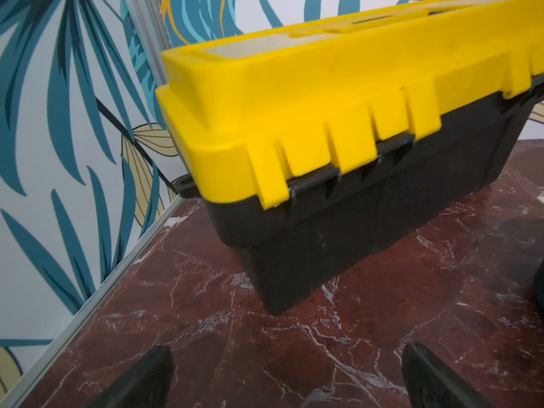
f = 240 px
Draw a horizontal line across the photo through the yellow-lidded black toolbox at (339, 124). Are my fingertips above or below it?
below
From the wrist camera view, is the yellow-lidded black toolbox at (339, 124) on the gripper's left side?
nope
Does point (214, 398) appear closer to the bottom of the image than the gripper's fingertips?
yep
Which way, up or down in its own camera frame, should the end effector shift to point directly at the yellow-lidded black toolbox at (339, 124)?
up
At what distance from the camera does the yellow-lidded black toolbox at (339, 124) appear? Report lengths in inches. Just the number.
4.7
